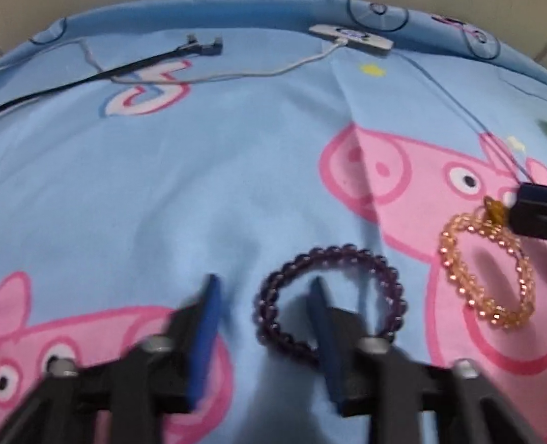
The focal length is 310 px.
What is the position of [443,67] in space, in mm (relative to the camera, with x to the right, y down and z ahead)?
(203, -179, 298)

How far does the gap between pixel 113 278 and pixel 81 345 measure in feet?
0.11

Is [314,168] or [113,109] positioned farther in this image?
[113,109]

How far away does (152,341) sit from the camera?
0.258ft

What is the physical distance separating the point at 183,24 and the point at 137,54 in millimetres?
87

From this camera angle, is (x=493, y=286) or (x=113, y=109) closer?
(x=493, y=286)

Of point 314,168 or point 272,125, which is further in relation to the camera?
point 272,125

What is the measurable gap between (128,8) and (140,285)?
14.52 inches

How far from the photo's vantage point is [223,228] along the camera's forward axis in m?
0.14

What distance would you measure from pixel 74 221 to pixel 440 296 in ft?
0.61

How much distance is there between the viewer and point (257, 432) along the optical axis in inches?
3.61

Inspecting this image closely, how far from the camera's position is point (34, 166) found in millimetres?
167

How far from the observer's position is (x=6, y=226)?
13.5 centimetres

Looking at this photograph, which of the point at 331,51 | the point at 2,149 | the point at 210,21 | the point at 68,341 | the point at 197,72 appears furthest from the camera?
the point at 210,21

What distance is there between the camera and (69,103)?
215 millimetres

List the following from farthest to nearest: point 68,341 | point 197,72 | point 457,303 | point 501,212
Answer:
1. point 197,72
2. point 501,212
3. point 457,303
4. point 68,341

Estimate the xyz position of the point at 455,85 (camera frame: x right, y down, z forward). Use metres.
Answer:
(0.196, -0.144, 0.272)

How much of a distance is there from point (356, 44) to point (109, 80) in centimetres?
25.9

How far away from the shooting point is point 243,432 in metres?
0.09

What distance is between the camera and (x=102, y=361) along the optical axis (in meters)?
0.10

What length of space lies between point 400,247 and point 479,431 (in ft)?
0.34

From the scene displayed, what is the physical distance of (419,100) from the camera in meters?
0.24

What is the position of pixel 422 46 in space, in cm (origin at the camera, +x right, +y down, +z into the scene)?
(19.4, -22.4, 32.6)
